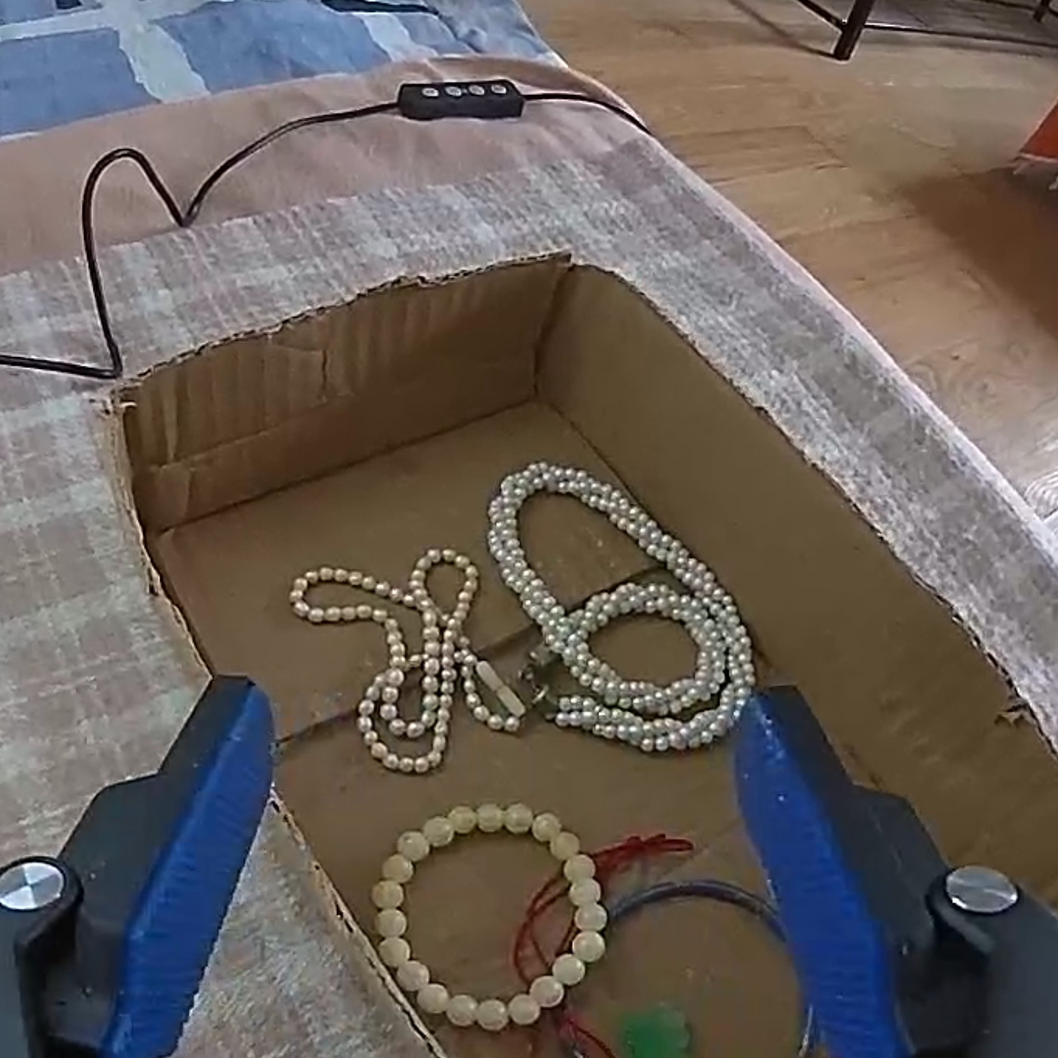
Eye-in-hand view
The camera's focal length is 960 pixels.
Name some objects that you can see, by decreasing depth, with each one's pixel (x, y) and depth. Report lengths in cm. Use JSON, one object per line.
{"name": "white pearl necklace", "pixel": [697, 712], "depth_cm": 27.7}
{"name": "white pearl necklace", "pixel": [447, 667], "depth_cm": 26.3}
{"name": "white pearl necklace", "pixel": [498, 1013], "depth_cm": 20.1}

